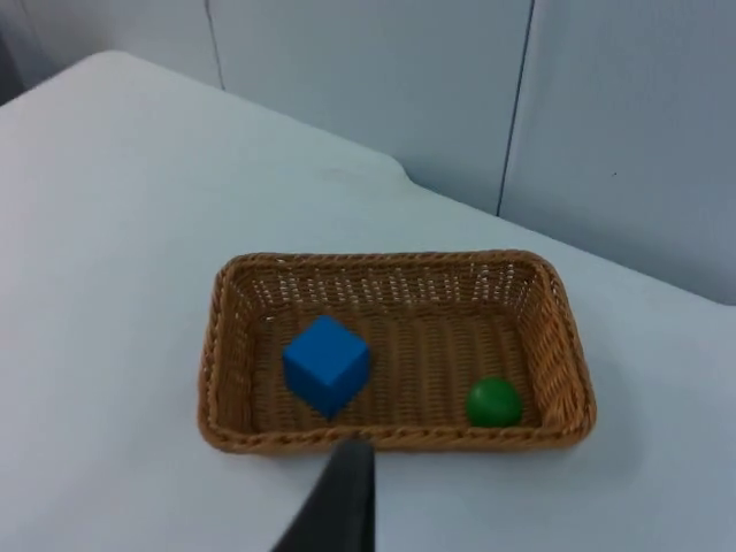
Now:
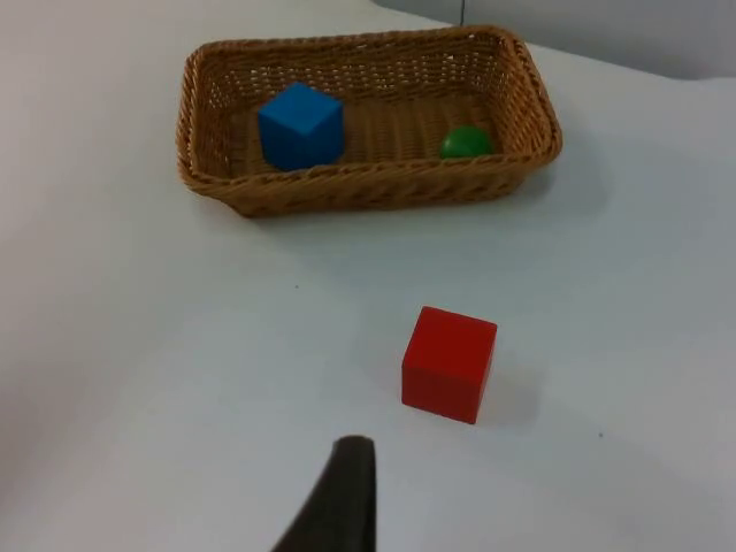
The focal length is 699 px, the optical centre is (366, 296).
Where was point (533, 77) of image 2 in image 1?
[568, 326]
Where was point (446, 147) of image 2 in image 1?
[475, 398]
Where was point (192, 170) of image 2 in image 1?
[210, 422]
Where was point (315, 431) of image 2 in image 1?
out of view
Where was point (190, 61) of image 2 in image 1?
[219, 278]
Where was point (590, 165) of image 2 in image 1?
[624, 410]
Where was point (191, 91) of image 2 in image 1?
[217, 316]
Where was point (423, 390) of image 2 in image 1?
out of view
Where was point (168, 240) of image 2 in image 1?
[181, 476]
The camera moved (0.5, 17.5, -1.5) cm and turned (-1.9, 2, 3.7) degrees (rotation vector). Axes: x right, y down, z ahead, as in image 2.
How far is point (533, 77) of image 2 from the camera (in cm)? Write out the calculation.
In image 1: (568, 326)
Lens distortion: small
Without the rotation = (568, 326) rotated by (1.9, -2, -3.7) degrees = (542, 290)
Disparity in y = 290 - 77 = 213 px
Pixels from centre = 290 - 296 = -6 px
Depth = (focal length * move down - pixels from centre * move ahead) / disparity = (699 * 17.5 - (-6) * (-1.5)) / 213 = (12232.5 - 9) / 213 = 12223.5 / 213 = 57.4 cm
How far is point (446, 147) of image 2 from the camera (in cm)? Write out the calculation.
In image 1: (475, 398)
Lens distortion: small
Without the rotation = (475, 398) rotated by (1.9, -2, -3.7) degrees = (455, 368)
Disparity in y = 368 - 147 = 221 px
Pixels from centre = 368 - 296 = 72 px
Depth = (focal length * move down - pixels from centre * move ahead) / disparity = (699 * 17.5 - 72 * (-1.5)) / 221 = (12232.5 - (-108)) / 221 = 12340.5 / 221 = 55.8 cm
